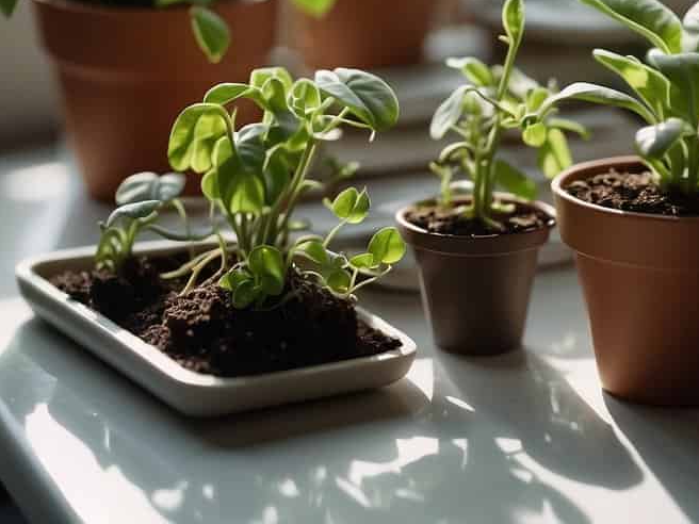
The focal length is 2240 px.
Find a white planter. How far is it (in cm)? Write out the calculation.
Location: (180, 377)
Edges: (21, 292), (401, 377)
Apparent size = √((401 − 21)² + (377 − 292)²) = 389 px
Actual size ≈ 19.4 cm
Depth = focal length × actual size ÷ apparent size = 2240 × 19.4 ÷ 389 = 111.7 cm
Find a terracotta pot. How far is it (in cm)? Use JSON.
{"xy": [677, 289], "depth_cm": 110.4}
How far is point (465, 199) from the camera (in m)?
1.22
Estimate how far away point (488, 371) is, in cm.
118.0
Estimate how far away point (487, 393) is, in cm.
115.3
